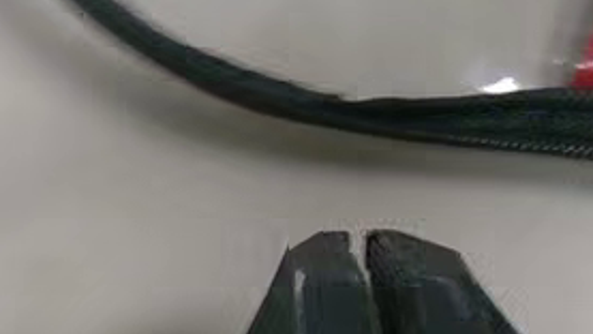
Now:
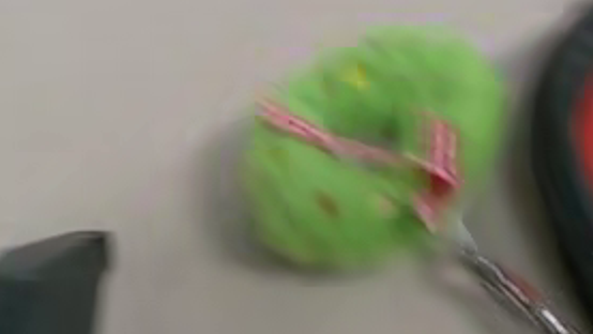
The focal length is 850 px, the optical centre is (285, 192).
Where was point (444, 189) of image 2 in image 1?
moved
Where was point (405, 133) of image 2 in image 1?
moved
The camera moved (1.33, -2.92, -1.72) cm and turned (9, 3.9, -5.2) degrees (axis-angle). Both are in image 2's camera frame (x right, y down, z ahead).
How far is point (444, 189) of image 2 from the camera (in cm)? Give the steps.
Match in image 1: it moved, so can't triangulate
Estimated depth ≈ 18.6 cm
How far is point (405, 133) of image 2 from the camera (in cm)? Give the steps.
Match in image 1: it moved, so can't triangulate
Estimated depth ≈ 19.3 cm
